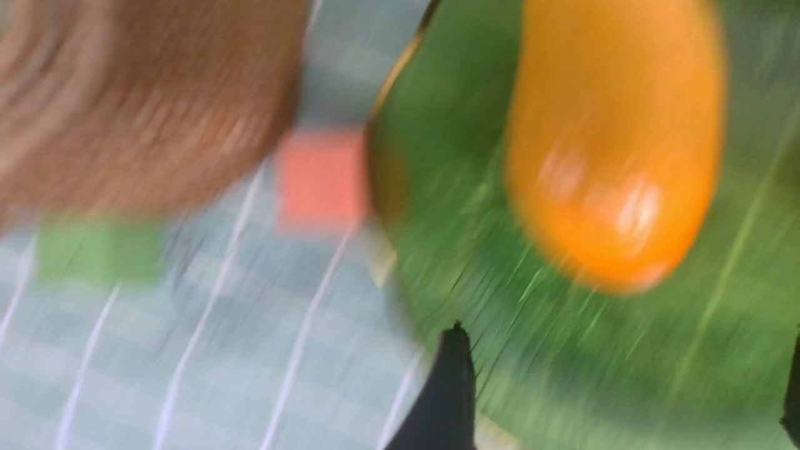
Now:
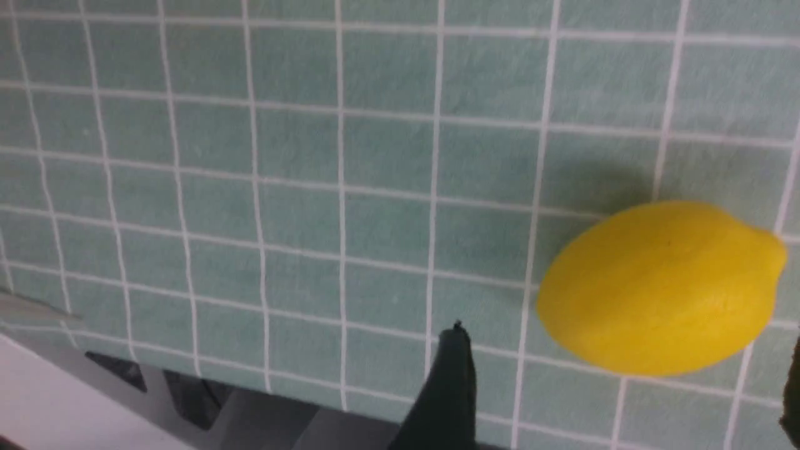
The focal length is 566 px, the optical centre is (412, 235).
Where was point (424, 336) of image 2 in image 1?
out of view
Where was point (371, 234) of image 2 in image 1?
out of view
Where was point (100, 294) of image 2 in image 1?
out of view
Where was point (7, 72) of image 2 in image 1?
out of view
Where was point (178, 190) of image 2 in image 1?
out of view
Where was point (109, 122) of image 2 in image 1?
out of view
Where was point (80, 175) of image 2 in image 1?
out of view
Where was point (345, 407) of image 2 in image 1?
out of view
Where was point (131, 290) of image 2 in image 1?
out of view
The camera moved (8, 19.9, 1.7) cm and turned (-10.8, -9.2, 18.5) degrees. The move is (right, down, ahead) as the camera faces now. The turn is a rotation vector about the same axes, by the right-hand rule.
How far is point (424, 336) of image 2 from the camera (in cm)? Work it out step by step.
In image 1: out of view, so can't triangulate
Estimated depth ≈ 29.6 cm
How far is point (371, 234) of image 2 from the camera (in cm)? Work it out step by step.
In image 1: out of view, so can't triangulate
Estimated depth ≈ 28.7 cm
